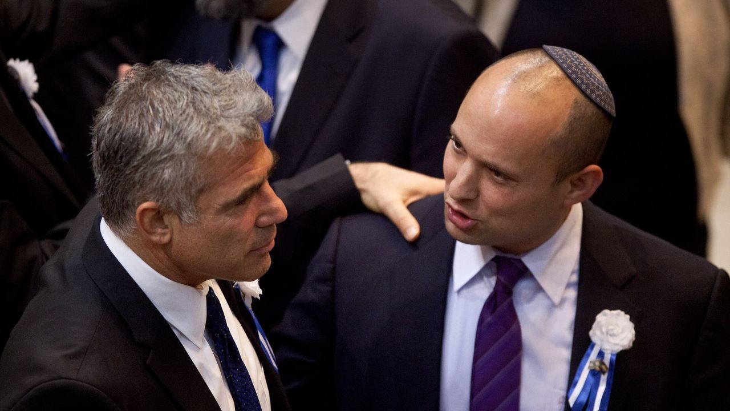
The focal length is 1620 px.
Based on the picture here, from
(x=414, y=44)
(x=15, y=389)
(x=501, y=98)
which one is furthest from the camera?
(x=414, y=44)

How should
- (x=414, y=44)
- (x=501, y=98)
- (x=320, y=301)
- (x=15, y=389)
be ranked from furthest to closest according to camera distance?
(x=414, y=44) → (x=320, y=301) → (x=501, y=98) → (x=15, y=389)

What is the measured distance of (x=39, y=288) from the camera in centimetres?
369

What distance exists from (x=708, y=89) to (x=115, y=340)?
143 inches

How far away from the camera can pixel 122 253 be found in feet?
11.9

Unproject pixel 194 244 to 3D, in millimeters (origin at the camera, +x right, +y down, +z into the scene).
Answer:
(-381, 86, 3611)

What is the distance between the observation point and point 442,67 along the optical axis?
5.84 m

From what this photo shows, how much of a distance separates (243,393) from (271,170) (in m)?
0.55

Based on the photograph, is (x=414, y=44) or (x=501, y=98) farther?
(x=414, y=44)

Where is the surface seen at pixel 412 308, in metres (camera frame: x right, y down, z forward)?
(0.14, 0.30, 4.68)

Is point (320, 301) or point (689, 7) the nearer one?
point (320, 301)

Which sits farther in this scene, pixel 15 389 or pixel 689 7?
pixel 689 7

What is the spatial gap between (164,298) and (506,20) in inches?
131

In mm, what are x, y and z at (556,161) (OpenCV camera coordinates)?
(485, -111, 4109)

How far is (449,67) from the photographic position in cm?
584

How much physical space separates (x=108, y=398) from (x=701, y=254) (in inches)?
167

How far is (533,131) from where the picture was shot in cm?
400

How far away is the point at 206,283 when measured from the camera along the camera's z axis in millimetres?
4031

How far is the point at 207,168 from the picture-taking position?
3.45 metres

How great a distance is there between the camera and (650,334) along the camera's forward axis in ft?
14.8

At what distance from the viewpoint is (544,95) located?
4.00m

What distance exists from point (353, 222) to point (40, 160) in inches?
38.6

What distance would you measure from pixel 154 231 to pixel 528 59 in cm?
115
